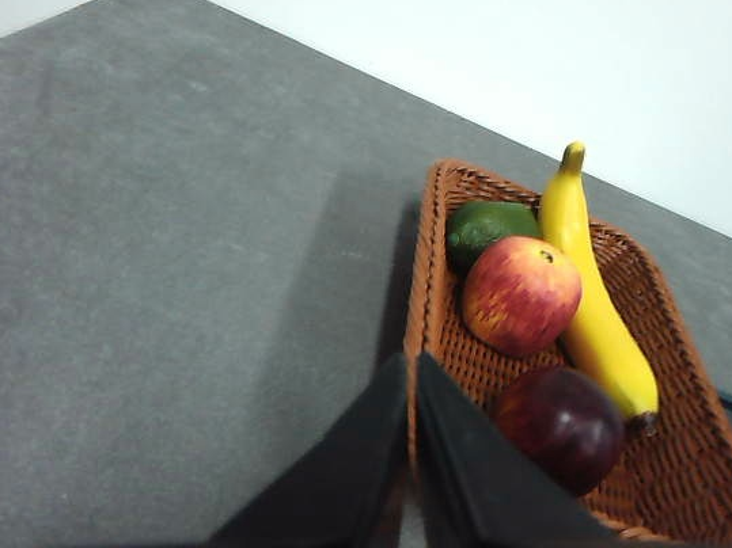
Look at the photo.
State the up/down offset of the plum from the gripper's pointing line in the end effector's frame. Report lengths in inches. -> down 4.7 in
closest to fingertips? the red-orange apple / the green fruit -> the red-orange apple
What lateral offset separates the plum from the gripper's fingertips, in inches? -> right 2.7 in
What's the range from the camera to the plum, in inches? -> roughly 11.4 in
